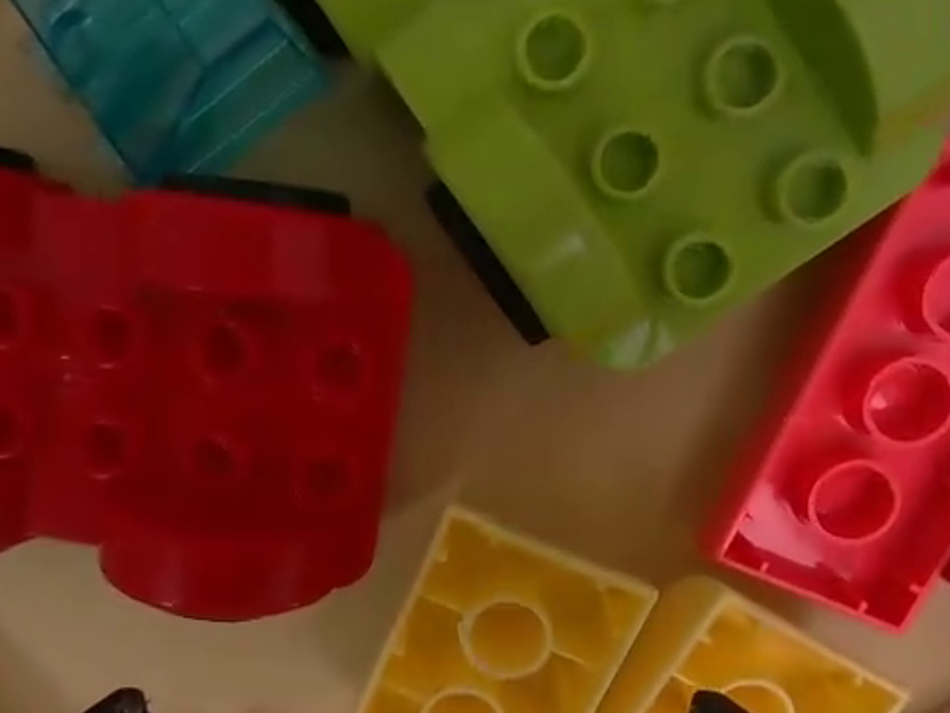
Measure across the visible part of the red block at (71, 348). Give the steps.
True span ≈ 5.0 cm
Edges: (46, 536), (92, 198)
Apparent span = √((92 − 46)² + (536 − 198)²) = 341 px
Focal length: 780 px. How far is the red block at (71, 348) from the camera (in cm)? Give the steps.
Depth = focal length × true span / apparent span = 780 × 5.0 / 341 = 11.4 cm
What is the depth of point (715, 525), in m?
0.121
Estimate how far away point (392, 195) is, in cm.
12.1
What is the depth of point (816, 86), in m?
0.093
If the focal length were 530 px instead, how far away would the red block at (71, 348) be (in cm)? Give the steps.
Depth = focal length × true span / apparent span = 530 × 5.0 / 341 = 7.8 cm
